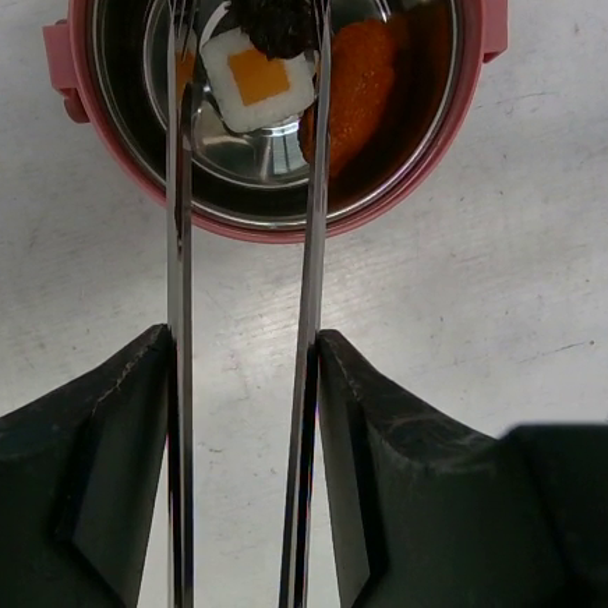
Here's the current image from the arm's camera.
Relative to my fingertips, how far to the side is the white roll located at (258, 78) (centimetres)?

right 0.2 centimeters

Forward distance along the gripper's pointing direction, fingertips to the white roll located at (258, 78)?
[a] 12.5 centimeters
[b] 26.2 centimeters
[c] 2.8 centimeters
[d] 5.9 centimeters

a

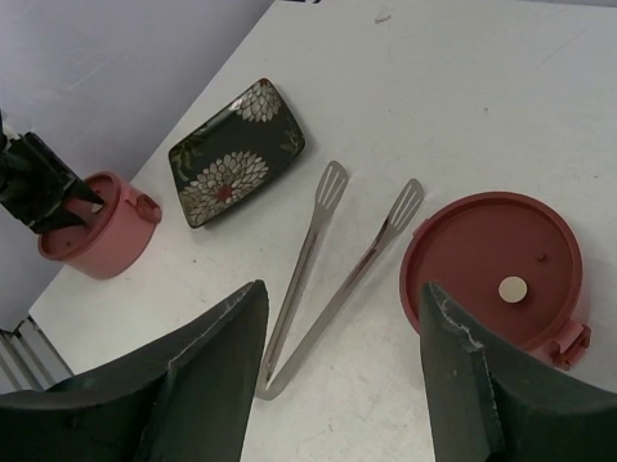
Relative to my fingertips, how far to the side is the flat lid located at (486, 259)?
[a] left 10.5 centimeters
[b] right 10.5 centimeters

b

Forward distance along the gripper's pointing direction, fingertips to the flat lid located at (486, 259)?
[a] 46.7 centimeters
[b] 16.6 centimeters
[c] 27.8 centimeters
[d] 9.9 centimeters

b

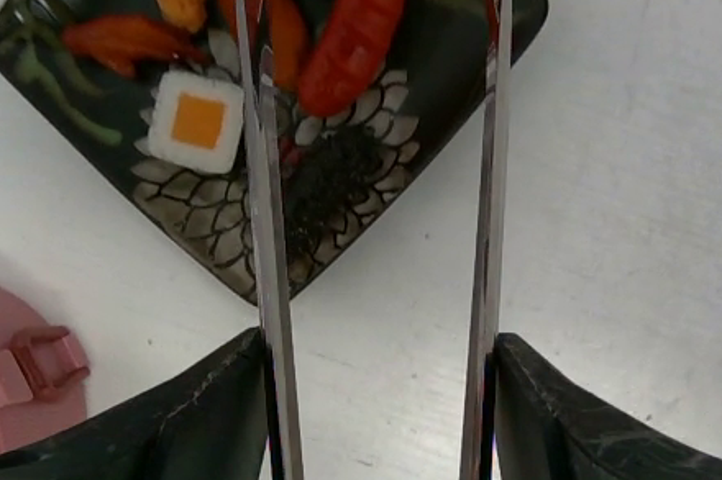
Relative to my fingertips, how far to the side is the food (centimetres)?

left 1.3 centimeters

Forward distance along the gripper's pointing direction, fingertips to the food?
[a] 37.2 centimeters
[b] 78.1 centimeters
[c] 17.8 centimeters

c

